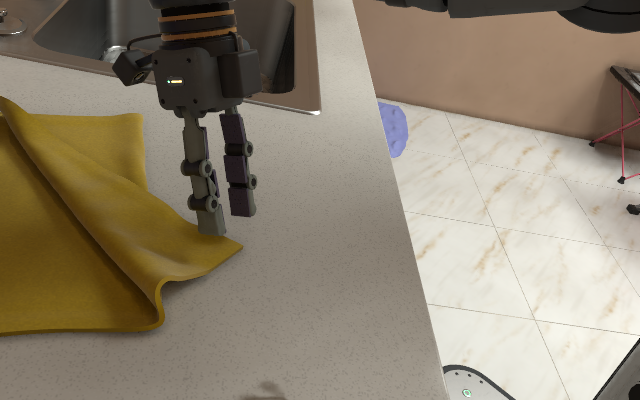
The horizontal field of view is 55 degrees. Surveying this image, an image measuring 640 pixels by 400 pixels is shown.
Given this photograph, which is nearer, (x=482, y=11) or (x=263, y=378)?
(x=482, y=11)

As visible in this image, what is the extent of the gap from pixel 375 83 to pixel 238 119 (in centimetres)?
269.9

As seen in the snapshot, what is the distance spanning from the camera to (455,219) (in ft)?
7.971

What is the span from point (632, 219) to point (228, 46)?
8.969 ft

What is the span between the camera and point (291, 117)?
2.718ft

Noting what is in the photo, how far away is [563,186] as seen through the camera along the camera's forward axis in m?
2.882

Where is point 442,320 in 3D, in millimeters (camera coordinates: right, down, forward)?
(387, 381, 1931)

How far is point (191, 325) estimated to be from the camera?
0.495 m

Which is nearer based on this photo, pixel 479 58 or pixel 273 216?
pixel 273 216

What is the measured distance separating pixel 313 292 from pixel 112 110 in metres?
0.358

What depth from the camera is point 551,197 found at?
276.6 centimetres

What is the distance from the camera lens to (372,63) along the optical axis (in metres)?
3.109

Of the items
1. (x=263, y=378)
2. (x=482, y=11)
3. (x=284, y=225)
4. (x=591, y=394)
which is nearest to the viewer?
(x=482, y=11)

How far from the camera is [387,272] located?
0.607 m

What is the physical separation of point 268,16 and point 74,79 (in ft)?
1.895

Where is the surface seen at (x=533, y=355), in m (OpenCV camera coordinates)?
(0.663, 0.483, 1.897)

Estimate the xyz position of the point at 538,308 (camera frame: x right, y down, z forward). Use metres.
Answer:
(0.748, 0.372, 2.092)

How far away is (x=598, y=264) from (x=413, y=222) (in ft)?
2.488

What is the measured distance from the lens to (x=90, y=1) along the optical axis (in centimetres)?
110.3

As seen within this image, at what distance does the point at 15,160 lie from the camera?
609 millimetres

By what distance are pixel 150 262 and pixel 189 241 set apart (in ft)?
0.246

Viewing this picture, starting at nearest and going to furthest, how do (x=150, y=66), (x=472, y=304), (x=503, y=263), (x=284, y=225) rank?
(x=150, y=66) → (x=284, y=225) → (x=472, y=304) → (x=503, y=263)

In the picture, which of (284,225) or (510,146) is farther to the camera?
(510,146)
